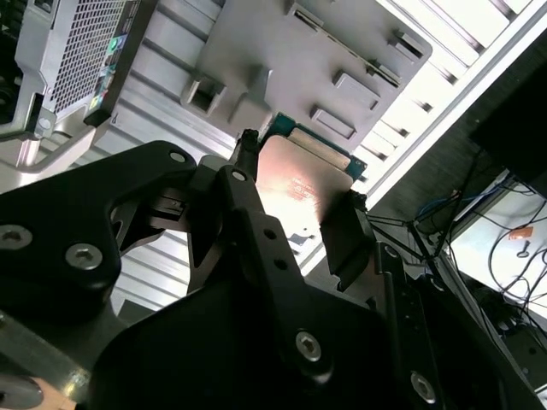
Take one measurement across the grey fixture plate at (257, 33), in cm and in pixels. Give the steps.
Real span ≈ 23.9 cm
Opposite edges: (200, 55), (408, 81)
Apparent span = √((408 - 200)² + (81 - 55)²) = 210 px
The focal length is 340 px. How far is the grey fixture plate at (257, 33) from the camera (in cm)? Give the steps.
Depth = focal length · real span / apparent span = 340 · 23.9 / 210 = 38.7 cm
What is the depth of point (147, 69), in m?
0.39
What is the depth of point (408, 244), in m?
1.48
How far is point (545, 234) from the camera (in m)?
1.40
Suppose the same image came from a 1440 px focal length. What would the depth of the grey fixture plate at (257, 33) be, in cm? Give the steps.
Depth = focal length · real span / apparent span = 1440 · 23.9 / 210 = 163.9 cm
